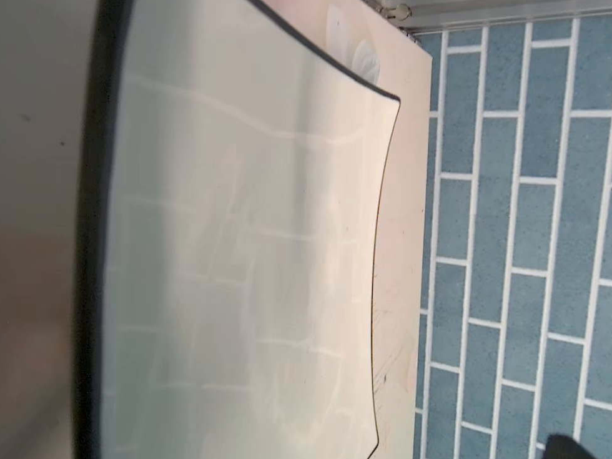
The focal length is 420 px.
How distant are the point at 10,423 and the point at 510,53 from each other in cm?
46.1

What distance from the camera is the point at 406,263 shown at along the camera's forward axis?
0.40 m

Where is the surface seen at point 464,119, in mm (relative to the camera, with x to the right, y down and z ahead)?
(174, -111, 439)

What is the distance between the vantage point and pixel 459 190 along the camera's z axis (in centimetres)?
45.5

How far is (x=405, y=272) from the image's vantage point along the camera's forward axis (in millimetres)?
396

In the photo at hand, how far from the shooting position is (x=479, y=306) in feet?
1.53

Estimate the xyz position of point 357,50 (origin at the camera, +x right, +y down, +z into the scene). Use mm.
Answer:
(33, -105, 259)

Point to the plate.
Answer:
(242, 258)

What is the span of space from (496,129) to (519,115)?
25 mm

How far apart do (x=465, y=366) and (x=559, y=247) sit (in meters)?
0.17

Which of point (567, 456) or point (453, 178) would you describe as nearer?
point (567, 456)

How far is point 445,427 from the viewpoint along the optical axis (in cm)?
51.1

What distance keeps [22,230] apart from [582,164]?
451 millimetres

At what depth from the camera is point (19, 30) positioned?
9.5 cm

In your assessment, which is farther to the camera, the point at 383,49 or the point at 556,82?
the point at 556,82

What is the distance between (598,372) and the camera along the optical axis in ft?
1.37

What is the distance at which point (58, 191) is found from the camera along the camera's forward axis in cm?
10.4

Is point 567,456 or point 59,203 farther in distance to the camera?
point 59,203
